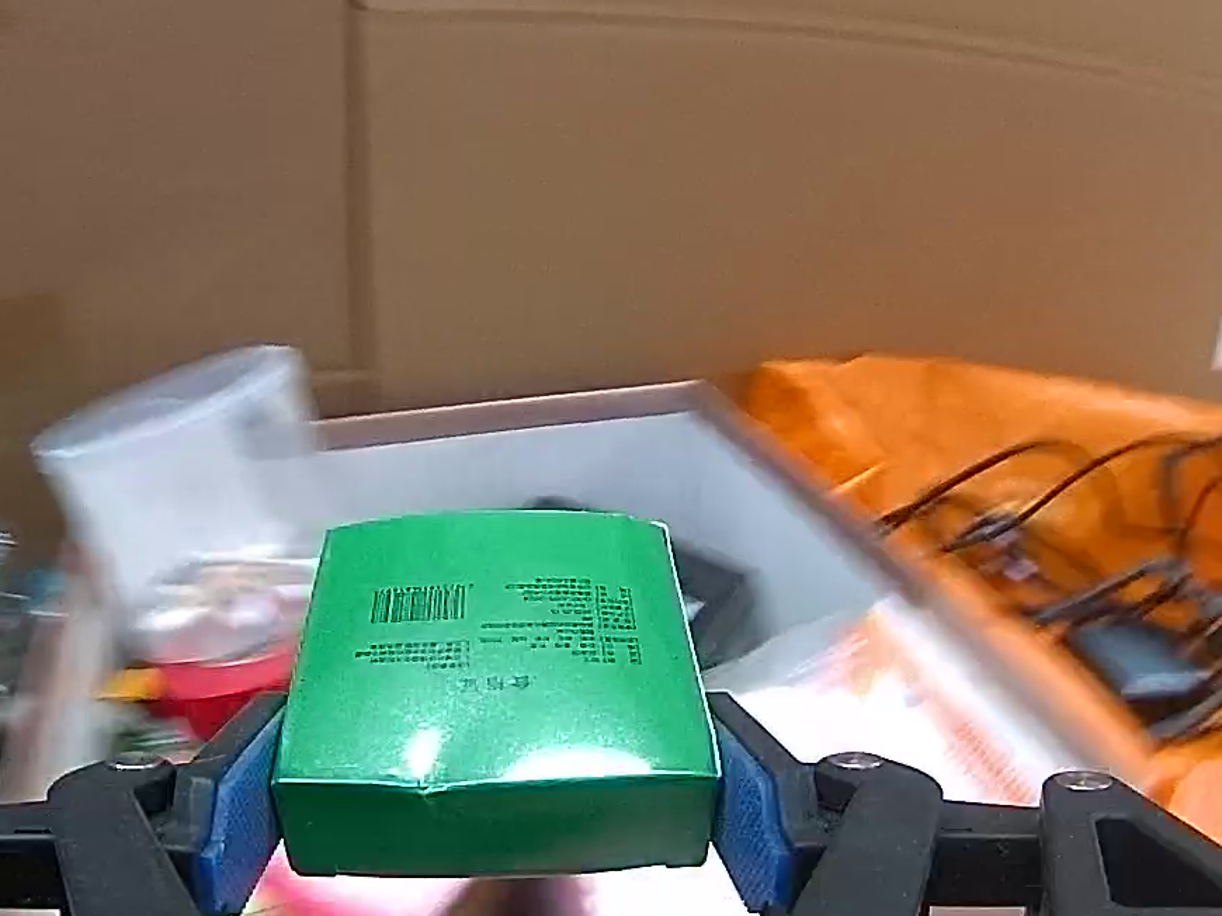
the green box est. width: 51 mm.
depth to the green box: 125 mm.
